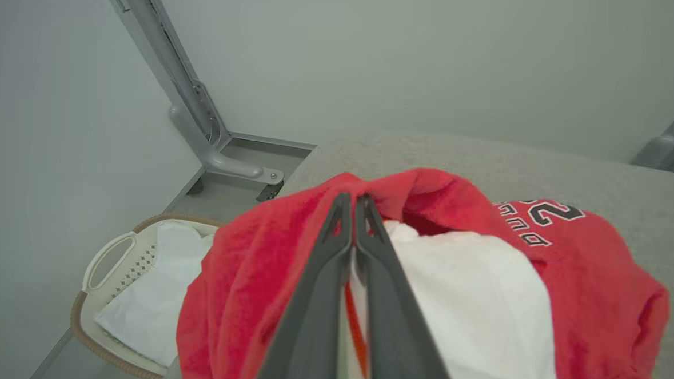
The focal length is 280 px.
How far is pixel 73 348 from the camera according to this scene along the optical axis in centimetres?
50.5

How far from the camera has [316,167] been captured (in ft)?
1.06

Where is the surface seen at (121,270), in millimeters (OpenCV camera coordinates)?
(-389, 146, 503)

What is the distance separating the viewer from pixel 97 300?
0.47 m

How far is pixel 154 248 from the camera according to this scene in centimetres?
55.8

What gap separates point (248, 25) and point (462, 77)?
403 mm

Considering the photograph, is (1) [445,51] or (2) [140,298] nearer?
(1) [445,51]

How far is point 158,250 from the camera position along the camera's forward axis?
1.837 feet

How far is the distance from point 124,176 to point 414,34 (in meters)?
0.58

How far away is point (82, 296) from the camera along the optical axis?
1.455 feet

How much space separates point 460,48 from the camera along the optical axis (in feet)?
1.41

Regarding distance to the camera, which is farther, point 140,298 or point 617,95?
point 140,298

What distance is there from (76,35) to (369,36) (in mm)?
466

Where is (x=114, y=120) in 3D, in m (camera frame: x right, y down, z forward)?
(-0.395, -0.123, 0.492)

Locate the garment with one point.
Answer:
(584,299)

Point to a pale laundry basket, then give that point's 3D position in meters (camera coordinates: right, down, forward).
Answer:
[112, 258], at (-0.408, 0.126, 0.507)

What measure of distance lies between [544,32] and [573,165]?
0.799 ft

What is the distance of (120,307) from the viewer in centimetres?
47.9

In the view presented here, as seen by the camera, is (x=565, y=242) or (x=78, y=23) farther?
(x=78, y=23)
